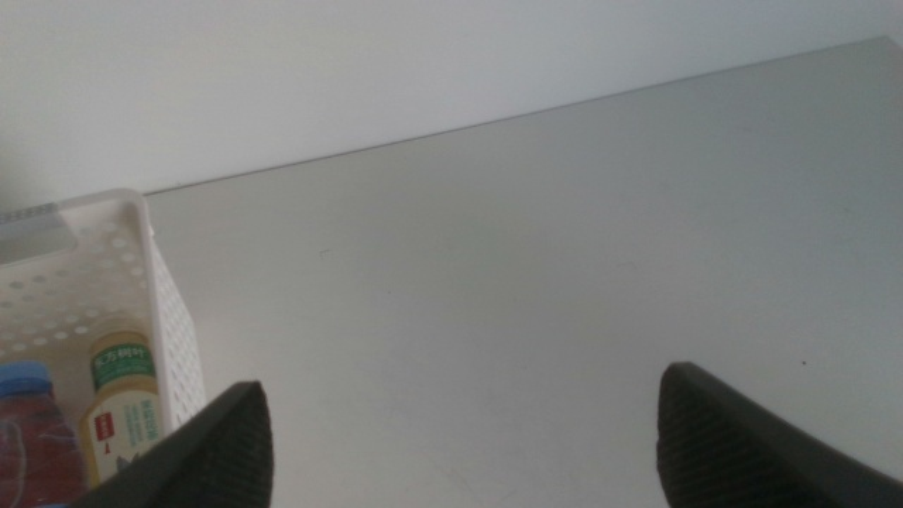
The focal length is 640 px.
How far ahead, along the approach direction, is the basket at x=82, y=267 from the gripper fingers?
31.2 cm
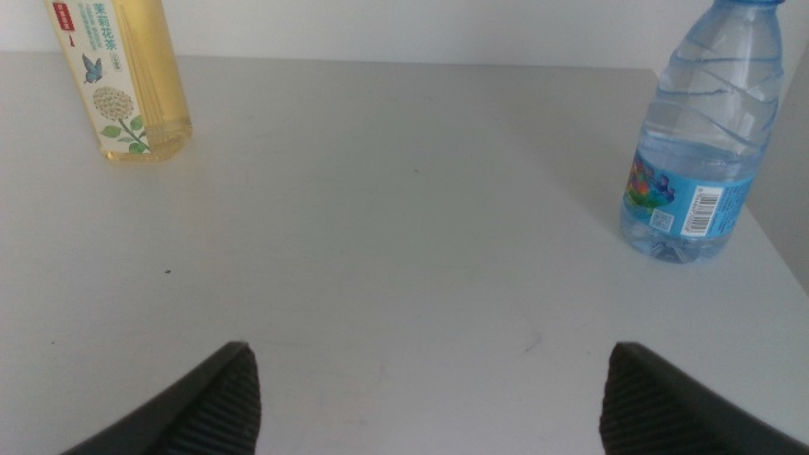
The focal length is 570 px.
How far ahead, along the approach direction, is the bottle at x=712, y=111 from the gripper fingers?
19.4 cm
